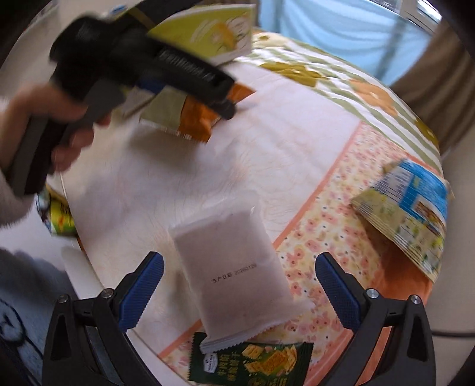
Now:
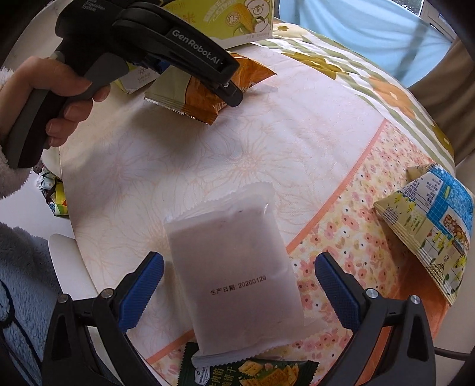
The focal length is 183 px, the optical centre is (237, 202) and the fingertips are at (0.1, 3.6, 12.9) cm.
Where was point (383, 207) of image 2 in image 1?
[358, 202]
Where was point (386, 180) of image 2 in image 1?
[362, 178]
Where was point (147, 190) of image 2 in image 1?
[150, 203]
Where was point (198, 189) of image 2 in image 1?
[194, 199]
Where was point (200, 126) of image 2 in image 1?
[193, 145]
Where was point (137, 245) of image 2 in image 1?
[145, 251]
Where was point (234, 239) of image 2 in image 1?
[228, 238]
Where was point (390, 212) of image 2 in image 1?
[365, 206]
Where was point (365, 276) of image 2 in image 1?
[348, 263]
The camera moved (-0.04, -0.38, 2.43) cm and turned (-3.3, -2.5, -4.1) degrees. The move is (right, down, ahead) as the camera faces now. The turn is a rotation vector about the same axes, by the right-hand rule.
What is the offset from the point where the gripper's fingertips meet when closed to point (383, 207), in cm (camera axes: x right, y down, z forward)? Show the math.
In image 1: (358, 202)
Lens distortion: too large to triangulate
Estimated depth: about 12.1 cm
Right of the camera: about 12.7 cm
Down from the camera: about 0.4 cm
Offset = (right, down, depth) - fingertips = (12.7, 0.4, 12.1) - (0.1, 3.6, 12.9) = (12.6, -3.2, -0.8) cm
If I closed now, would that point be between the fingertips? no
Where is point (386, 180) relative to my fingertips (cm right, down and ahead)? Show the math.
In image 1: (362, 178)
Lens distortion: too large to triangulate
Estimated depth: about 14.1 cm
Right of the camera: about 15.5 cm
Down from the camera: about -2.4 cm
Offset = (right, down, depth) - fingertips = (15.5, -2.4, 14.1) - (0.1, 3.6, 12.9) = (15.4, -6.0, 1.2) cm
If I closed now, would that point be between the fingertips? no
